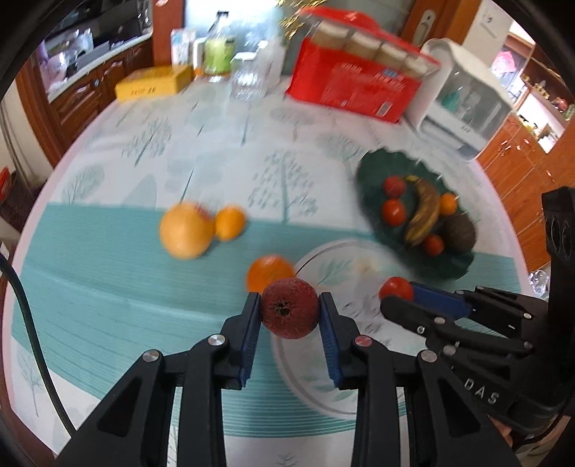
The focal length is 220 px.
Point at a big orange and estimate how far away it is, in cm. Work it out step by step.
Position in the image: (270, 268)
Opposite edges: (246, 283), (287, 261)
Span in the image = √((287 − 246)² + (283 − 261)²) = 47 px
Actual span ≈ 4.1 cm
Depth = focal length × actual span ÷ span in the image = 220 × 4.1 ÷ 47 = 19.2 cm
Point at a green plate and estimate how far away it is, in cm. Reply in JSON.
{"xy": [378, 164], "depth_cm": 31.8}
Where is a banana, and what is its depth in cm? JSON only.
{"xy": [426, 216], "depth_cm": 25.4}
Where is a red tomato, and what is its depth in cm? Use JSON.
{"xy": [400, 287], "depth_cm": 14.6}
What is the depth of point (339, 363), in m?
0.069
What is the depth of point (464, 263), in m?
0.252
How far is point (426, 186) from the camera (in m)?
0.288
